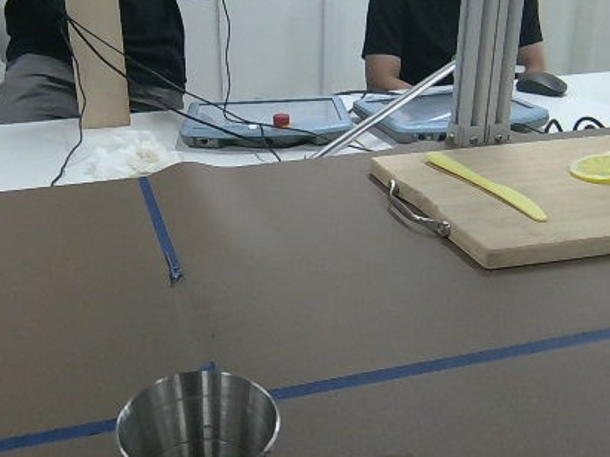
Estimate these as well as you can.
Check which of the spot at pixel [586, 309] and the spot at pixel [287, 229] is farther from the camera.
spot at pixel [287, 229]
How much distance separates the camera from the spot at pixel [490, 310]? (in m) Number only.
0.49
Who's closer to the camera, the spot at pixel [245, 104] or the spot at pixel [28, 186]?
spot at pixel [28, 186]
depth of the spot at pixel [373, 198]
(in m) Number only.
0.68
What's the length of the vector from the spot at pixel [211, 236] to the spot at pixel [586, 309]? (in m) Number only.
0.30
